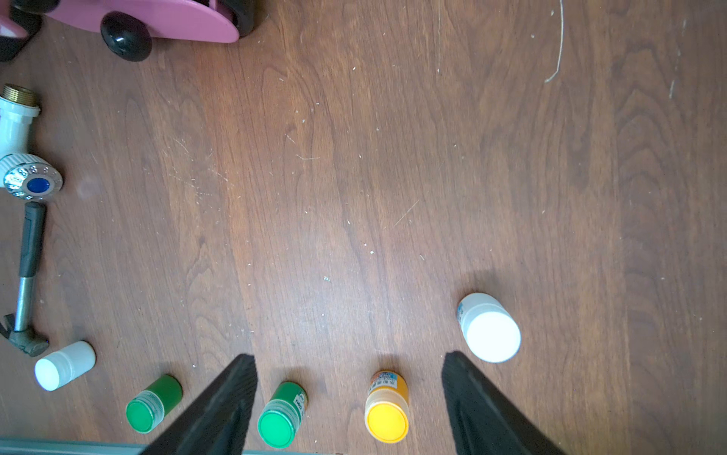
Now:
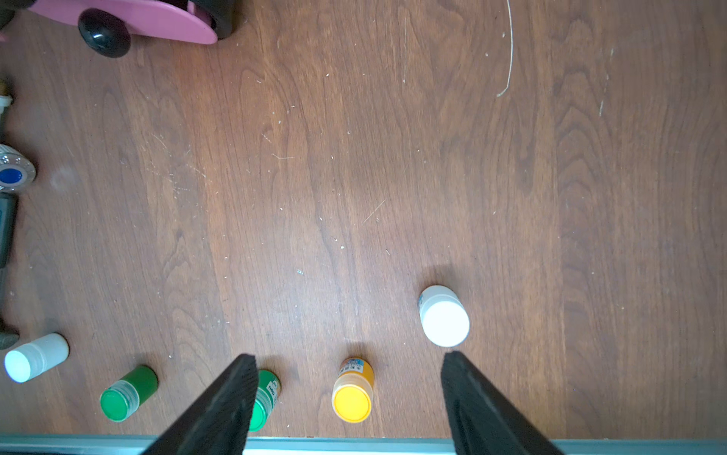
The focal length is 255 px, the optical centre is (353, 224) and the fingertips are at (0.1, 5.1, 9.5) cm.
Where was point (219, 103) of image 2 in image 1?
[241, 104]
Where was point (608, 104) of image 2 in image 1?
[680, 84]
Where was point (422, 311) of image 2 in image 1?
[463, 322]
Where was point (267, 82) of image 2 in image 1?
[290, 80]
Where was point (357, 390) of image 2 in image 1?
[393, 407]
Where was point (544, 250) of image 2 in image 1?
[603, 253]
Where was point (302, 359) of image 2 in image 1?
[330, 371]
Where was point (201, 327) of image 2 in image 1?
[225, 336]
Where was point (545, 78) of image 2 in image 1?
[603, 59]
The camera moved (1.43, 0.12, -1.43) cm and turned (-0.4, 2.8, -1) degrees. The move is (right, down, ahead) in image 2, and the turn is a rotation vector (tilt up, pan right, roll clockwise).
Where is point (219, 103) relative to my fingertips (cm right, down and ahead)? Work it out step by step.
Same point in image 1: (241, 104)
Lens distortion: small
With the camera's turn undone = (241, 104) rotated by (0.4, -2.8, 1) degrees = (228, 97)
Shift in x = 228 − 219 = 9 px, too small to triangulate
Estimated depth ≈ 22.9 cm
Right of the camera ≈ -12.0 cm
Down from the camera ≈ -10.1 cm
From the fingertips = (right, down, depth) − fingertips = (-12.0, -10.1, 22.9) − (0.1, 5.1, 9.5) = (-12.1, -15.2, 13.4) cm
Is that point where the fingertips would close? no
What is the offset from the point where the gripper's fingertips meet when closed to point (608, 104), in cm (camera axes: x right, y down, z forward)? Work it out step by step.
Same point in image 1: (680, 84)
Lens distortion: small
With the camera's turn undone = (680, 84) rotated by (0.4, -2.8, 1) degrees = (652, 95)
Shift in x = 652 − 608 = 44 px
Pixels from centre = 652 − 353 = 299 px
Depth = (focal length × move right − pixels from centre × move ahead) ÷ shift = (255 × 1.43 − 299 × (-1.43)) ÷ 44 = (364.65 − (-427.57)) ÷ 44 = 792.22 ÷ 44 = 18.0 cm
Right of the camera ≈ 18.1 cm
Down from the camera ≈ -7.9 cm
From the fingertips = (right, down, depth) − fingertips = (18.1, -7.9, 18.0) − (0.1, 5.1, 9.5) = (18.0, -13.0, 8.5) cm
Is that point where the fingertips would close? no
